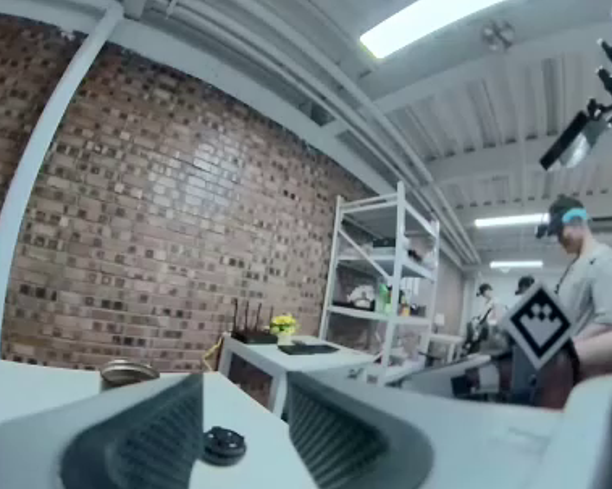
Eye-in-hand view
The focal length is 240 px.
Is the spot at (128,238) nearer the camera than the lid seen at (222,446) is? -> No.
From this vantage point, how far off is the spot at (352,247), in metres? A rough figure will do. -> 2.15 metres.
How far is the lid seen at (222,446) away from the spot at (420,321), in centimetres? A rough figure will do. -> 207 centimetres.
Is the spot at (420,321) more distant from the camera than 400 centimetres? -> No.
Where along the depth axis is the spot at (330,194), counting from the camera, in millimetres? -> 2207 millimetres.
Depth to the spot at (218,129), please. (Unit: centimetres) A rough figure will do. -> 143 centimetres.
